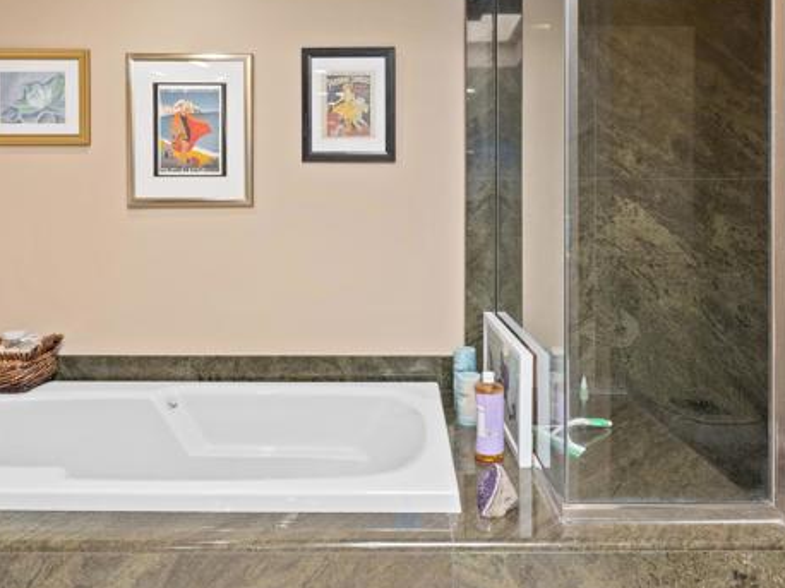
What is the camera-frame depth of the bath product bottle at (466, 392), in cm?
198.0
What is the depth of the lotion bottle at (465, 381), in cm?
198.0
